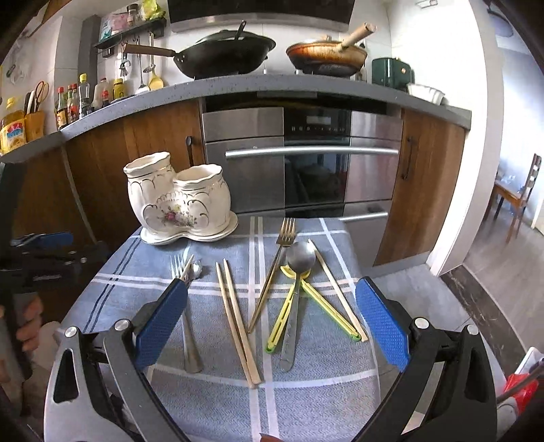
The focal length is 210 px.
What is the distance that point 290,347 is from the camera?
0.187 meters

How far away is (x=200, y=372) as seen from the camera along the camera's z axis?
163 mm

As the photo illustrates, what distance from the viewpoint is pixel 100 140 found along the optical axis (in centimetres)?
40.2

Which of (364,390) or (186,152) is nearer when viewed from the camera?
(364,390)

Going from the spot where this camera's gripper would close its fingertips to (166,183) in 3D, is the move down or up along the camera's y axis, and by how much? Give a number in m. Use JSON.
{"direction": "up", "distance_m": 0.096}

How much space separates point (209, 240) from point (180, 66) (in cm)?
64.0

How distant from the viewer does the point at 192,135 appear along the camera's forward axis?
18.06 inches

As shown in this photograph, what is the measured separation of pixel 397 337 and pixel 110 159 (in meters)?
0.657

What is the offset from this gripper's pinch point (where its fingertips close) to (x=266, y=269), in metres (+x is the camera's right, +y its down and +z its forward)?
(-0.006, 0.030, 0.162)

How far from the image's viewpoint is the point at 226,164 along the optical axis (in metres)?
0.513

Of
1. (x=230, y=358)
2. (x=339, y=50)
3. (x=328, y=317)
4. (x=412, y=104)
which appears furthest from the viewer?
(x=339, y=50)

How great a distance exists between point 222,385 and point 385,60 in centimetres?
127.6

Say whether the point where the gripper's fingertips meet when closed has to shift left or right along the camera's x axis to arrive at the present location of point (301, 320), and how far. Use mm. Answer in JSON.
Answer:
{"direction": "right", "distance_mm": 35}

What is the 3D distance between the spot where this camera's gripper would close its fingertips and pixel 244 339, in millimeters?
113

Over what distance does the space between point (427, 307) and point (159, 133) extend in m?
1.182

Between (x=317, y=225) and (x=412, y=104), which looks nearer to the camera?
(x=317, y=225)

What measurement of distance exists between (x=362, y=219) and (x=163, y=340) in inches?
25.13

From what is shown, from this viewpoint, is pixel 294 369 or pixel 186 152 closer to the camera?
pixel 294 369

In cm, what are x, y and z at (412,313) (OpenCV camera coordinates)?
(61.1, 39.0, 68.1)

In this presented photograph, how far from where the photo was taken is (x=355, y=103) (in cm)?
55.1

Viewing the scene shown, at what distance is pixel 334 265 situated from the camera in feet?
0.950

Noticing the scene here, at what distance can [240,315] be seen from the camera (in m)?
0.225

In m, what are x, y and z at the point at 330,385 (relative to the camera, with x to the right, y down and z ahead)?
(0.058, 0.152, 0.147)

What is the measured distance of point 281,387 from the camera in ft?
0.495

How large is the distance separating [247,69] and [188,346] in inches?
30.93

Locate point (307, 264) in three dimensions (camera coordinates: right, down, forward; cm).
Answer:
(5.0, 5.5, 27.1)

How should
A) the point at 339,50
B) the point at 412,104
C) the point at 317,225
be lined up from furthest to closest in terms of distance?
the point at 339,50 → the point at 412,104 → the point at 317,225
